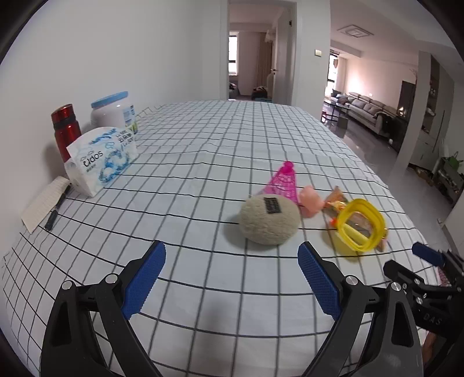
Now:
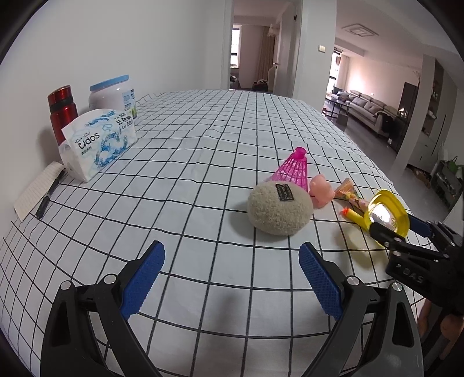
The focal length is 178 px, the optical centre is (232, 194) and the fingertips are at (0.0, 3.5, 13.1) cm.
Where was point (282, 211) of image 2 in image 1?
[269, 223]
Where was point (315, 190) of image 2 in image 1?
[304, 200]
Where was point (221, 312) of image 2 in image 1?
[214, 314]
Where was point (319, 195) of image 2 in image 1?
[308, 205]
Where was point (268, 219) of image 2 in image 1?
[256, 231]
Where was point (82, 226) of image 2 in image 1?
[90, 239]
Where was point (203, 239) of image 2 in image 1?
[200, 249]
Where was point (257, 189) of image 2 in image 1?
[247, 203]
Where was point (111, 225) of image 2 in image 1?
[117, 237]
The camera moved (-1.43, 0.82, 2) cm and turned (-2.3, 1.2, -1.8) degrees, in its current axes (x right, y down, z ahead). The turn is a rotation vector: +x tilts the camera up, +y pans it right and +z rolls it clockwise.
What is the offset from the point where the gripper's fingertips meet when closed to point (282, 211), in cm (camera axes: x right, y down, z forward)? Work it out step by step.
In image 1: (269, 223)
Lens distortion: small
Without the rotation = (269, 223) rotated by (2.3, -1.2, 1.8) degrees = (264, 217)
Disparity in x = 264 − 282 = -18 px
Pixels from centre = 264 − 232 = 32 px
Depth = (focal length × move right − pixels from centre × move ahead) / disparity = (178 × (-1.43) − 32 × 2) / (-18) = (-254.54 − 64) / (-18) = -318.54 / (-18) = 17.7 cm
Right of the camera ≈ 5.1 cm
Down from the camera ≈ 1.8 cm
From the fingertips = (right, down, depth) − fingertips = (5.1, 1.8, 17.7) − (0.0, 3.5, 13.1) = (5.1, -1.7, 4.6) cm
Would the fingertips close on that exact spot? no
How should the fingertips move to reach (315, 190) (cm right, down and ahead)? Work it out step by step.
In image 1: (304, 200)
Lens distortion: too large to triangulate
Depth ≈ 21.6 cm
Right of the camera ≈ 10.9 cm
Down from the camera ≈ -0.5 cm
From the fingertips = (right, down, depth) − fingertips = (10.9, -0.5, 21.6) − (0.0, 3.5, 13.1) = (10.9, -4.0, 8.5) cm
Would the fingertips close on that exact spot? no
